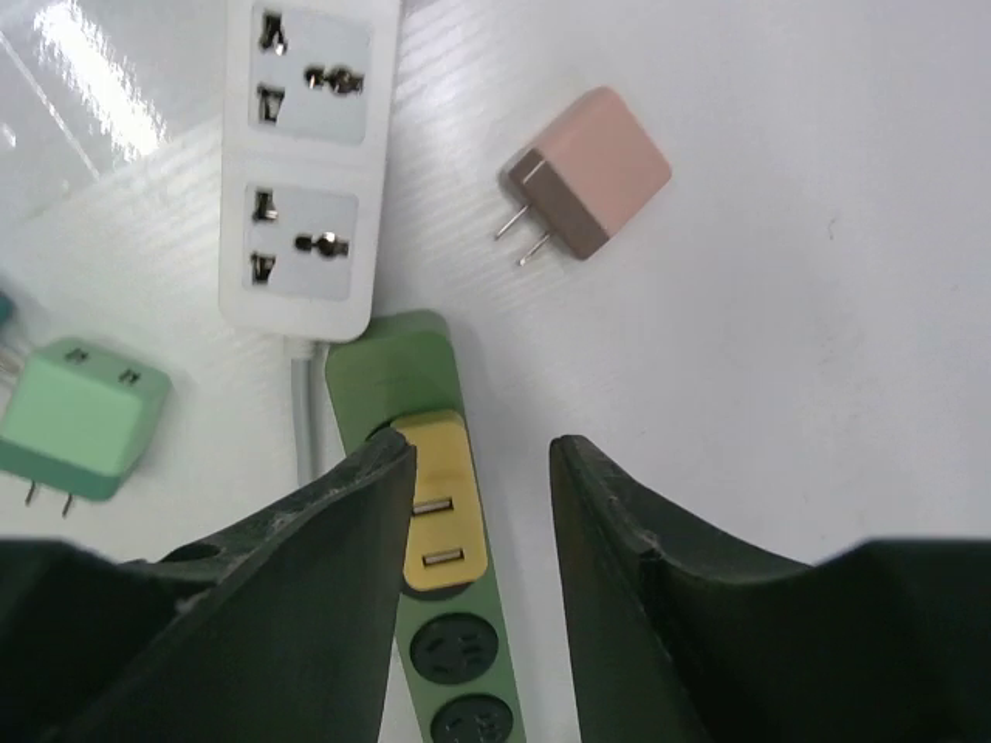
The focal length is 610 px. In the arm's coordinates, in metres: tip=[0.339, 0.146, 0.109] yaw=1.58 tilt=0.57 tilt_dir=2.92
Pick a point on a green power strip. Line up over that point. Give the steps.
Green power strip: pixel (394, 378)
Going straight down, the gripper lands at: (456, 360)
Gap right in the picture ≈ -0.022 m
Gap up in the picture ≈ -0.006 m
Picture right, in the arm's axes = (cos(yaw), sin(yaw)) = (cos(1.58), sin(1.58)) = (-0.009, 1.000)
Picture up, in the arm's axes = (-sin(yaw), cos(yaw)) = (-1.000, -0.009)
Move = gap right × picture right + gap up × picture up = -0.022 × (-0.009, 1.000) + (-0.006) × (-1.000, -0.009) = (0.006, -0.022) m
Target = tip + move = (0.339, 0.146) + (0.006, -0.022) = (0.345, 0.124) m
Distance to move = √(0.006² + (-0.022)²) = 0.023 m
Lined up before the move (within 0.02 m)? 0.023 ≥ 0.02, so no
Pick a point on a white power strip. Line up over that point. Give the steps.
White power strip: pixel (312, 62)
Going straight down, the gripper lands at: (456, 360)
Gap right in the picture ≈ -0.042 m
Gap up in the picture ≈ 0.093 m
Picture right, in the arm's axes = (cos(yaw), sin(yaw)) = (cos(1.58), sin(1.58)) = (-0.009, 1.000)
Picture up, in the arm's axes = (-sin(yaw), cos(yaw)) = (-1.000, -0.009)
Move = gap right × picture right + gap up × picture up = -0.042 × (-0.009, 1.000) + 0.093 × (-1.000, -0.009) = (-0.093, -0.043) m
Target = tip + move = (0.339, 0.146) + (-0.093, -0.043) = (0.246, 0.103) m
Distance to move = √((-0.093)² + (-0.043)²) = 0.102 m
Lined up before the move (within 0.02 m)? 0.102 ≥ 0.02, so no
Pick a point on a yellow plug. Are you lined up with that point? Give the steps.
Yellow plug: pixel (445, 548)
Going straight down, the gripper lands at: (456, 360)
Gap right in the picture ≈ -0.008 m
Gap up in the picture ≈ -0.043 m
Picture right, in the arm's axes = (cos(yaw), sin(yaw)) = (cos(1.58), sin(1.58)) = (-0.009, 1.000)
Picture up, in the arm's axes = (-sin(yaw), cos(yaw)) = (-1.000, -0.009)
Move = gap right × picture right + gap up × picture up = -0.008 × (-0.009, 1.000) + (-0.043) × (-1.000, -0.009) = (0.043, -0.008) m
Target = tip + move = (0.339, 0.146) + (0.043, -0.008) = (0.382, 0.138) m
Distance to move = √(0.043² + (-0.008)²) = 0.044 m
Lined up (within 0.02 m)? 0.044 ≥ 0.02, so no
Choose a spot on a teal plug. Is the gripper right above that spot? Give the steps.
Teal plug: pixel (78, 426)
Going straight down, the gripper lands at: (456, 360)
Gap right in the picture ≈ -0.128 m
Gap up in the picture ≈ -0.019 m
Picture right, in the arm's axes = (cos(yaw), sin(yaw)) = (cos(1.58), sin(1.58)) = (-0.009, 1.000)
Picture up, in the arm's axes = (-sin(yaw), cos(yaw)) = (-1.000, -0.009)
Move = gap right × picture right + gap up × picture up = -0.128 × (-0.009, 1.000) + (-0.019) × (-1.000, -0.009) = (0.020, -0.128) m
Target = tip + move = (0.339, 0.146) + (0.020, -0.128) = (0.359, 0.018) m
Distance to move = √(0.020² + (-0.128)²) = 0.130 m
Lined up (within 0.02 m)? 0.130 ≥ 0.02, so no
